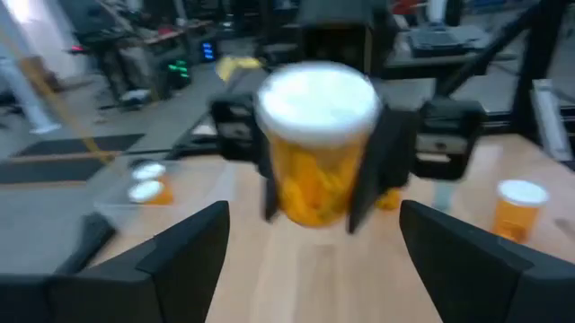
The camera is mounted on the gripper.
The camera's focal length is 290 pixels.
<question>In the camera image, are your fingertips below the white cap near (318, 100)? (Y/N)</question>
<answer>Y.</answer>
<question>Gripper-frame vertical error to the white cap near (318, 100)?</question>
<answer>Up by 4.1 cm.</answer>
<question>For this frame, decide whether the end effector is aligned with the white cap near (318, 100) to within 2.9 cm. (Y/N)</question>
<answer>N.</answer>
